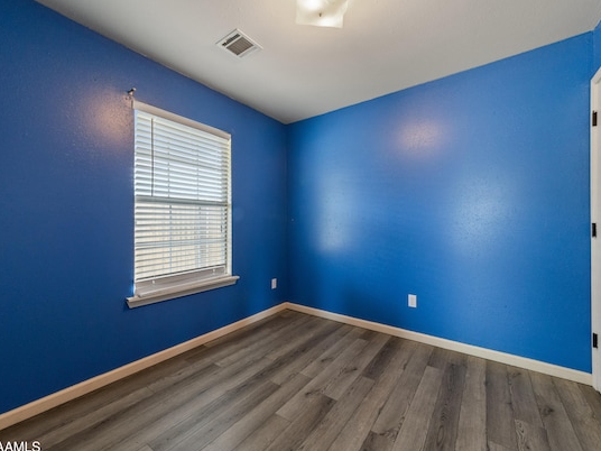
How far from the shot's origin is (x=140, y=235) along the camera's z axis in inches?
79.5

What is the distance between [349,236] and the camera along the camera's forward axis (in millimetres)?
2939

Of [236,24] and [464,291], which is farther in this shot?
[464,291]

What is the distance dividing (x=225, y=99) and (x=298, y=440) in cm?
292

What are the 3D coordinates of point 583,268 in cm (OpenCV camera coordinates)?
(201, 31, 179)

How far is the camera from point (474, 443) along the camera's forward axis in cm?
130

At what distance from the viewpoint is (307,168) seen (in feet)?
10.8

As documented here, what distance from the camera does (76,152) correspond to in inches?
66.5

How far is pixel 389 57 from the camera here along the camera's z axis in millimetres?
2080

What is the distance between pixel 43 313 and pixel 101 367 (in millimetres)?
549

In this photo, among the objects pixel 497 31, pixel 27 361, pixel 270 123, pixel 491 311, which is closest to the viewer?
pixel 27 361

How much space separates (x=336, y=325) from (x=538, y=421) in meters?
1.71

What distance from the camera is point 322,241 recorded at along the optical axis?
124 inches

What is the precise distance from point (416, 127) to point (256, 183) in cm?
182

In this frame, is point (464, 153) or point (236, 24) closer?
point (236, 24)

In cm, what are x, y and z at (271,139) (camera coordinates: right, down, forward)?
(-37, -110, 326)

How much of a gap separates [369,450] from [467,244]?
179 centimetres

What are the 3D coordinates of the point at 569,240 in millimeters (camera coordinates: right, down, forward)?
(1961, 113, 1844)

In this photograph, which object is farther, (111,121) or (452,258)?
(452,258)

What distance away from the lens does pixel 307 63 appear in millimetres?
2157

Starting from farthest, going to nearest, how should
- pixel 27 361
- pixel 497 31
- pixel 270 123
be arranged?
pixel 270 123 > pixel 497 31 > pixel 27 361

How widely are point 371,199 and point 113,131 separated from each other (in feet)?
7.82

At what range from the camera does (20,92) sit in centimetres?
149
